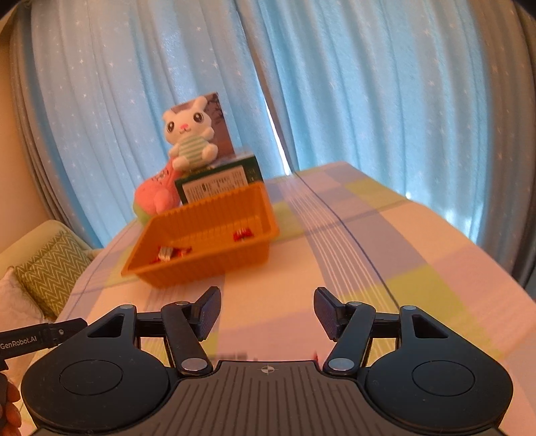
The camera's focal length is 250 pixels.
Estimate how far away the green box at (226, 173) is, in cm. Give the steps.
Physical span ≈ 20.0 cm
Opposite edges: (177, 189), (258, 164)
Span in the image = √((258 - 177)² + (189 - 164)²) = 85 px
Depth = focal length × physical span / span in the image = 250 × 20.0 / 85 = 58.8 cm
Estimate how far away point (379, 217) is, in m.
0.424
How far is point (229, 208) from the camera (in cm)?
53.0
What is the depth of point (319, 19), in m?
0.570
